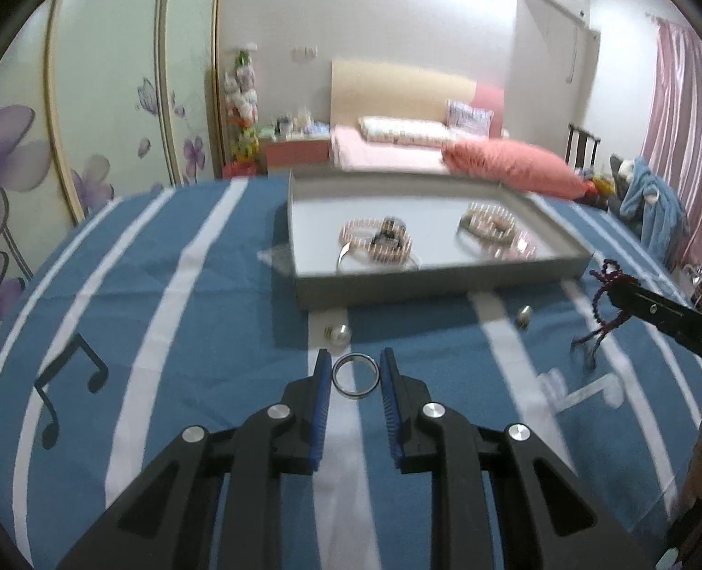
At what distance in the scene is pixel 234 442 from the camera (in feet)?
0.218

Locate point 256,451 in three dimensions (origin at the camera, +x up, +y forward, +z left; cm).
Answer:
(-4.2, 6.0, 2.4)

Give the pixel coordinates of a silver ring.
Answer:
[355,376]

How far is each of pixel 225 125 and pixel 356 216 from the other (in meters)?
2.052

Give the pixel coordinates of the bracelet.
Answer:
[606, 296]

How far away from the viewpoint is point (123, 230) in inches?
11.48

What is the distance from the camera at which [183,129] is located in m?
1.247

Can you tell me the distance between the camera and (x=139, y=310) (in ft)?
0.631

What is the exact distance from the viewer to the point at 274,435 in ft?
0.224

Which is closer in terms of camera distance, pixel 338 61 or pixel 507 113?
pixel 338 61

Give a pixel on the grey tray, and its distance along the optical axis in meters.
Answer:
(445, 283), 0.209 meters

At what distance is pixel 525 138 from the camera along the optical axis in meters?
2.098

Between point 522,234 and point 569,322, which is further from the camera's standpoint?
point 522,234

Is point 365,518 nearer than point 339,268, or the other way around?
point 365,518

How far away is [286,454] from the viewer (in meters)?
0.064

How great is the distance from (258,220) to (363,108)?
200.2 centimetres

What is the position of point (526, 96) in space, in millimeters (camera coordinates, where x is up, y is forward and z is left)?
(1762, 1817, -1617)

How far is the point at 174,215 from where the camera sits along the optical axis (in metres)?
0.314

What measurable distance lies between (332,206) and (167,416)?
0.910ft

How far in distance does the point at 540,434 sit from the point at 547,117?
3.121m
